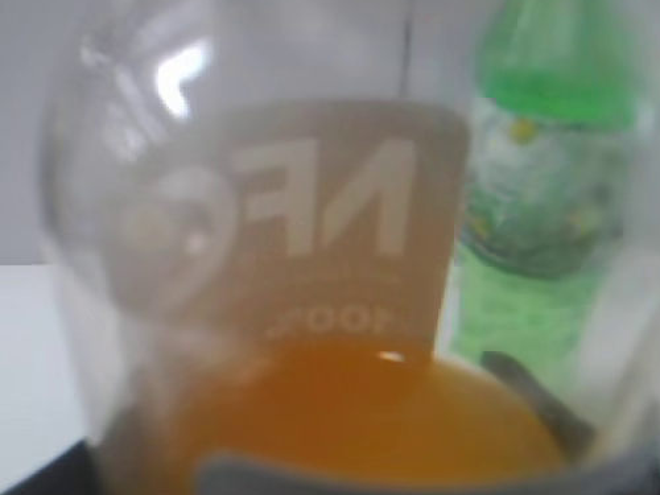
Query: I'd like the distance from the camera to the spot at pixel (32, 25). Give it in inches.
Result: 13.5 in
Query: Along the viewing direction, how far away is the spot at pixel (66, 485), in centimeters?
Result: 7.8 cm
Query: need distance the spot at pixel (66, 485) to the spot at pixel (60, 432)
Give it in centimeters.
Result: 22.6 cm
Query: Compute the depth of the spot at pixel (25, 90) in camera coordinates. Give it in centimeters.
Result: 36.0 cm
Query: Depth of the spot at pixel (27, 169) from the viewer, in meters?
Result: 0.382 m
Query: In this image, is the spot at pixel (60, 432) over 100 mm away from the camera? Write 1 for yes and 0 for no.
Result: 1
